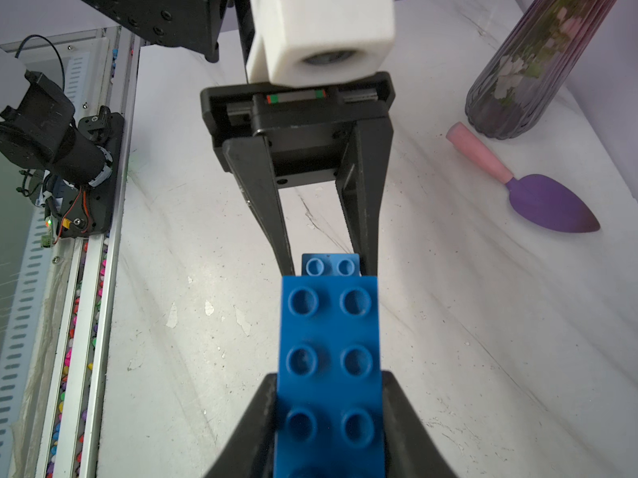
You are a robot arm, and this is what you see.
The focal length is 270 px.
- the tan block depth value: tan block not visible
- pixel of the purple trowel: <545, 202>
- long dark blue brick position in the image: <329, 356>
